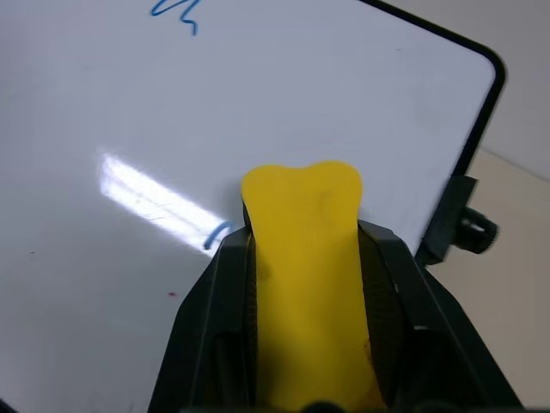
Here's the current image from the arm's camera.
Query: In this picture, how far from the camera is the spot at pixel (x=182, y=17)? Use inches. Reply in plain English.
Result: The camera sees the spot at pixel (x=182, y=17) at a depth of 5.4 in.
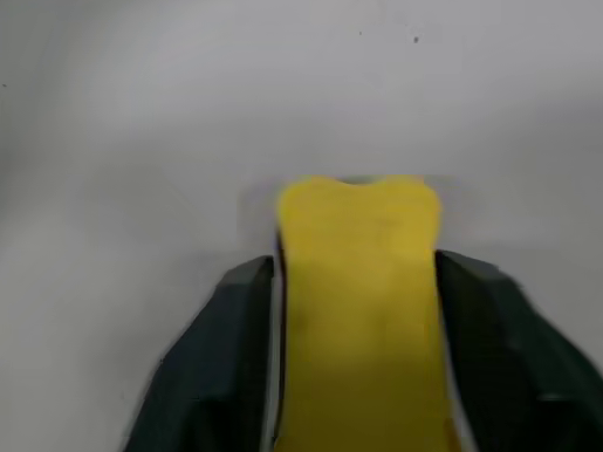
Query: In this picture, how far from the camera is the yellow eraser at pixel (x=358, y=337)? Use inches. Reply in plain English.
Result: The camera sees the yellow eraser at pixel (x=358, y=337) at a depth of 3.5 in.
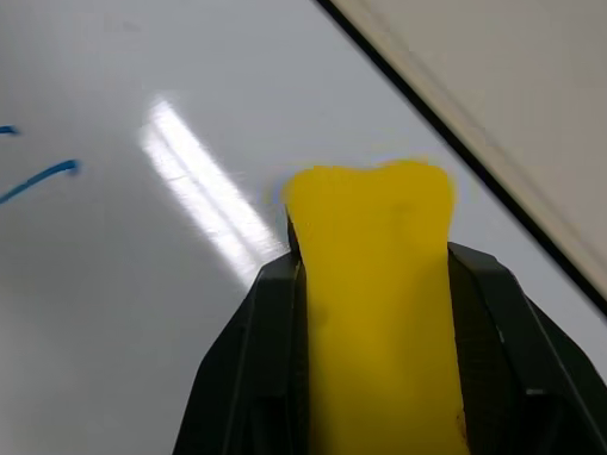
Query: In this picture, how far from the camera is the spot at pixel (x=18, y=164)? Use inches. Reply in plain English.
Result: The camera sees the spot at pixel (x=18, y=164) at a depth of 4.7 in.
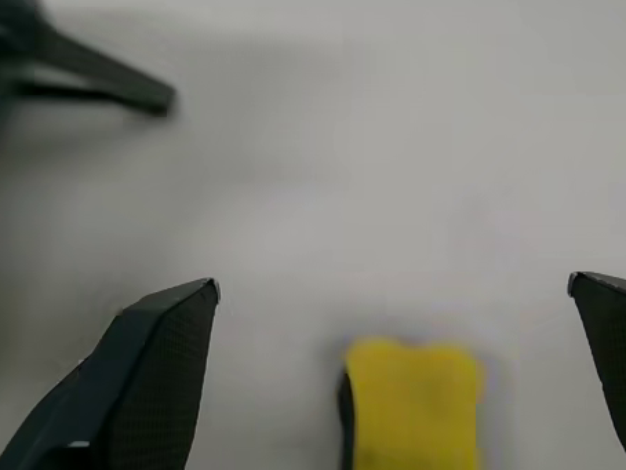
Query: In this picture, how far from the camera is the spot at pixel (x=284, y=375)? Use inches. Reply in plain English.
Result: The camera sees the spot at pixel (x=284, y=375) at a depth of 5.9 in.
